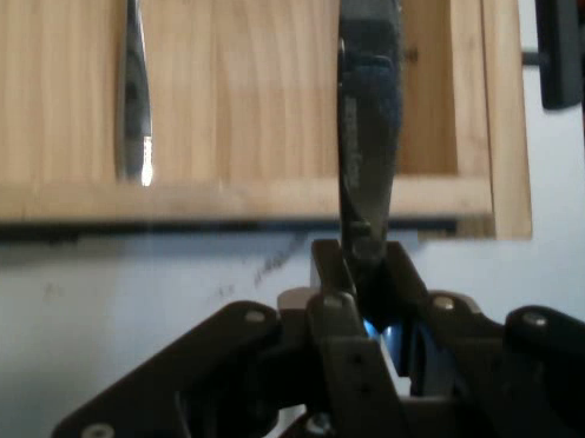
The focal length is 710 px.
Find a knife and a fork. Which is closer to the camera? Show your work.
Knife: pixel (368, 94), depth: about 17.0 cm
Fork: pixel (135, 60), depth: about 39.8 cm
Compare the depths: 17.0 < 39.8
Closer: knife
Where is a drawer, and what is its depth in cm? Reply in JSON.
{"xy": [5, 47], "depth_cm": 39.8}
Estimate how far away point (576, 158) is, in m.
0.432
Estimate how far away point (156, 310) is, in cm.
40.0
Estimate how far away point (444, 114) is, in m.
0.326
